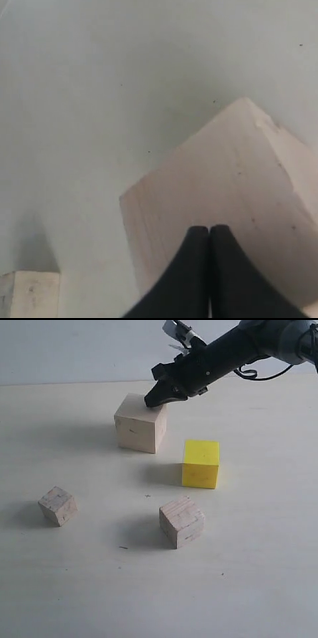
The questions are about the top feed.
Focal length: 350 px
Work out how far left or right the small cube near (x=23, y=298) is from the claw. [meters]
left 0.145
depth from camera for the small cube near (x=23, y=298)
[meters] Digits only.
0.285
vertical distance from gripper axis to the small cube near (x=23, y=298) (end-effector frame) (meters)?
down 0.133
